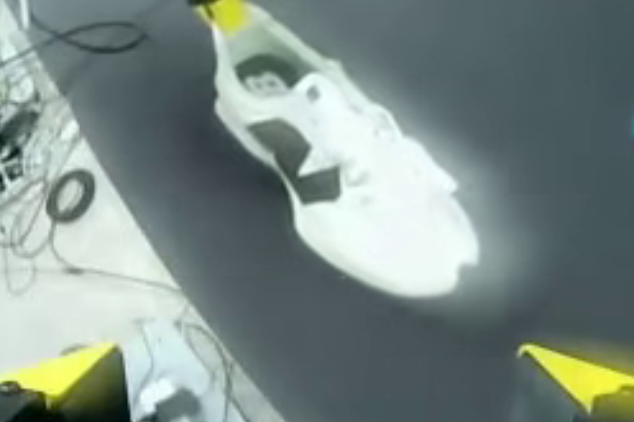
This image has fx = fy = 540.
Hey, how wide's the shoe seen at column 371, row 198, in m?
0.102 m
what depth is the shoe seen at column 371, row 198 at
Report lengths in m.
0.393 m
